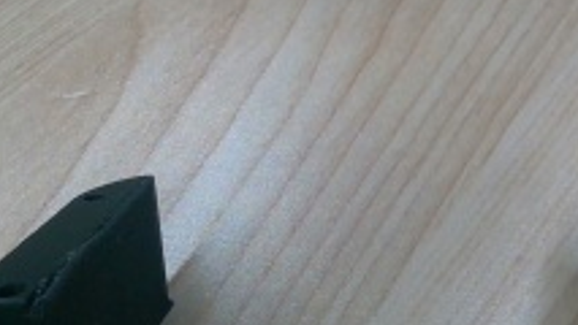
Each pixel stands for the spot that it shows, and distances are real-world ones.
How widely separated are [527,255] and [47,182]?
0.303 ft

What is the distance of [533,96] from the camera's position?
0.120 m

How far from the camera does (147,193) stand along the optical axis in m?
0.085

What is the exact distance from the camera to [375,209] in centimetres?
11.0

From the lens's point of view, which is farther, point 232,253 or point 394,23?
point 394,23

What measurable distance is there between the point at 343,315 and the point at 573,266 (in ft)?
0.141

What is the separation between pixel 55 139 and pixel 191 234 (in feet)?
0.118

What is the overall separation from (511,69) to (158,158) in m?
0.076

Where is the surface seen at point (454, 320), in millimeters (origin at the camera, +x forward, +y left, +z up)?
(98, -29, -28)

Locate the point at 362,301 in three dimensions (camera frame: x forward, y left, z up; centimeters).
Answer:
(10.1, -1.3, -2.5)

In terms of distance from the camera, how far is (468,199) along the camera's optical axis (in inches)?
4.32

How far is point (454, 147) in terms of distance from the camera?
116 mm

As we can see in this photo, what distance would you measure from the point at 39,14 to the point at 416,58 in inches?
3.35

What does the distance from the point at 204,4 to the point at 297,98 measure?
34mm

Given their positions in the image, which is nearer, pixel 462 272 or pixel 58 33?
pixel 462 272

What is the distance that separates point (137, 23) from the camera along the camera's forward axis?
0.138 metres

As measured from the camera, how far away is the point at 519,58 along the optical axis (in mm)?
126

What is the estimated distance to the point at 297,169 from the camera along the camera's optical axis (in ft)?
0.380

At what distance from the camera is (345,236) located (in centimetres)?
10.8

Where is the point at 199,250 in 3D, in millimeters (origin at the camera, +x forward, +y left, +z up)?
(109, 16, -16)

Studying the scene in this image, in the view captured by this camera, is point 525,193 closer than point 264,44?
Yes
